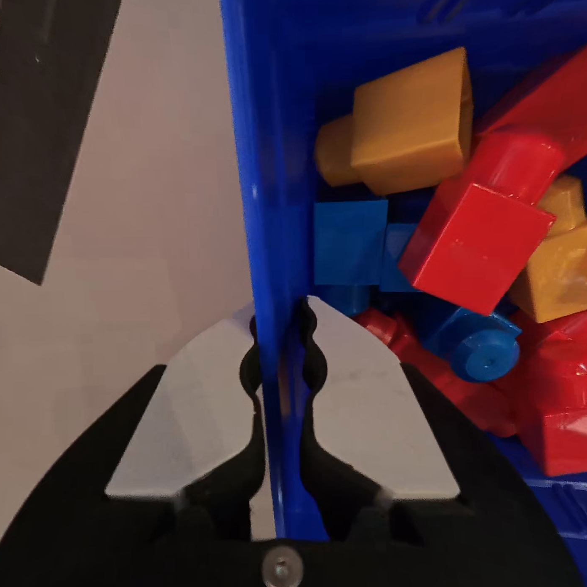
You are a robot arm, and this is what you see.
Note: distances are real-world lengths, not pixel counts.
How far is the spot at (335, 275) located from the spot at (86, 342)?
0.188 meters

What distance separates the spot at (118, 150) from the spot at (111, 472)?
0.173 meters

Of the spot at (286, 205) and the spot at (193, 281), which sits deeper in the scene?
the spot at (193, 281)

Now find how far the spot at (312, 21) is from the spot at (193, 281).
0.139 meters

Compare the spot at (86, 342) with the spot at (111, 472): which one is closer to the camera?
the spot at (111, 472)

Which is at less depth: the spot at (312, 21) or the spot at (335, 275)?
the spot at (312, 21)

How far off is the spot at (118, 150) from whoever took this picture?
0.184 meters

